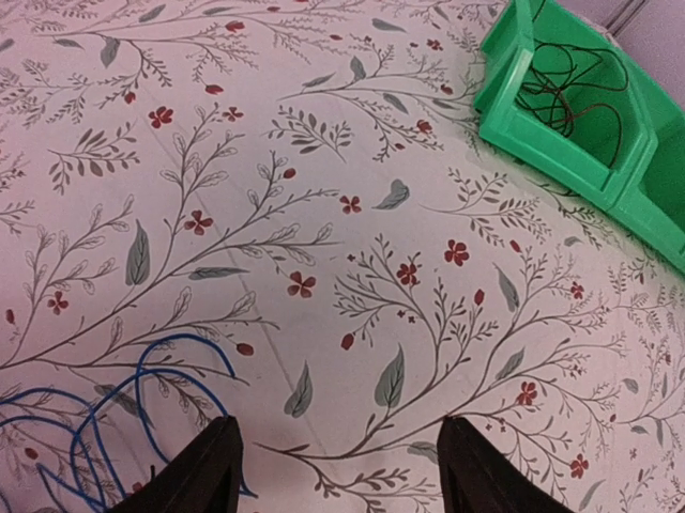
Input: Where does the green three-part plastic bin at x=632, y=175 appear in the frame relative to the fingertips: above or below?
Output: The green three-part plastic bin at x=632, y=175 appears above the fingertips in the frame.
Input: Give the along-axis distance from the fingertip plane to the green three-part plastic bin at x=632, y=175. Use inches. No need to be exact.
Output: The green three-part plastic bin at x=632, y=175: 6in.
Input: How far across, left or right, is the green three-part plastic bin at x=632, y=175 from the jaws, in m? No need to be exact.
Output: 0.21m right to line up with the green three-part plastic bin at x=632, y=175.
